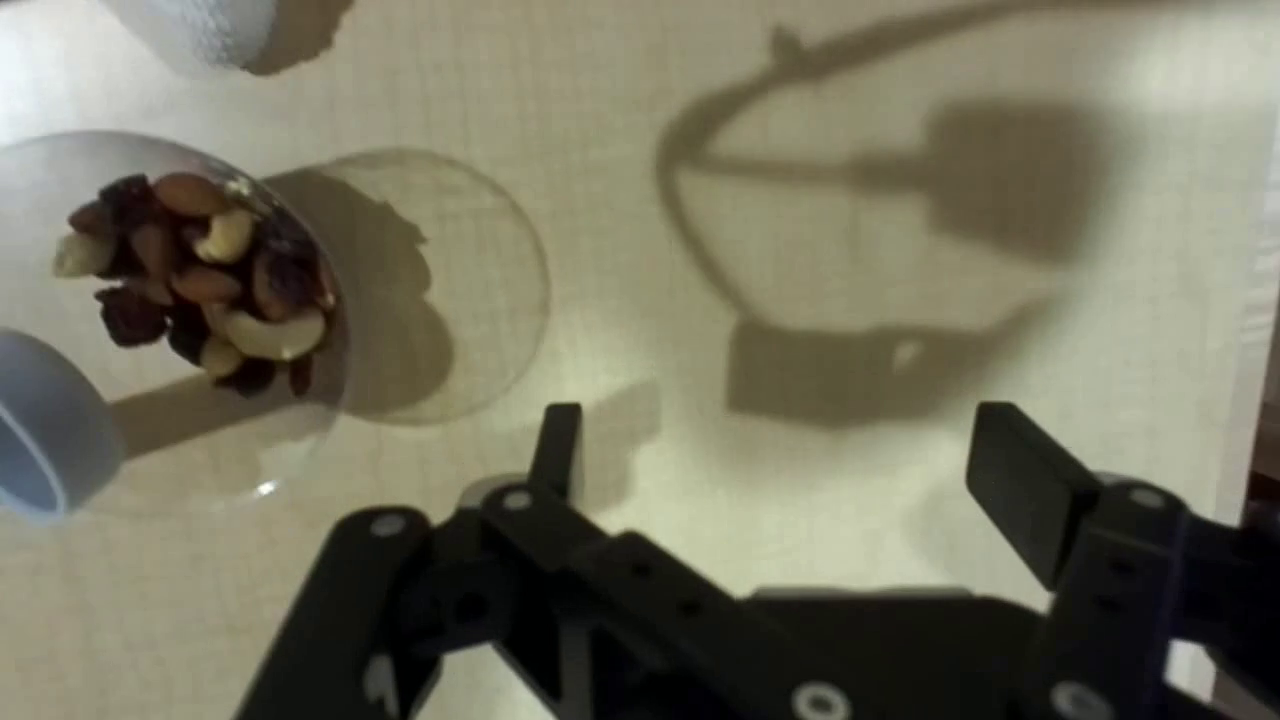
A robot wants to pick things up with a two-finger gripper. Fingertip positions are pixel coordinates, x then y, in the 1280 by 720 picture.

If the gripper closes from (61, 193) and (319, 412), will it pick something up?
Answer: Yes

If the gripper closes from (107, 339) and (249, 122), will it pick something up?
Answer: Yes

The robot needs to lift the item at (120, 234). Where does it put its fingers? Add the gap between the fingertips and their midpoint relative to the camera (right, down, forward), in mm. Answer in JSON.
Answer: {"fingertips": [[177, 371], [307, 167]], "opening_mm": 74, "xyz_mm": [-118, -26, 215]}

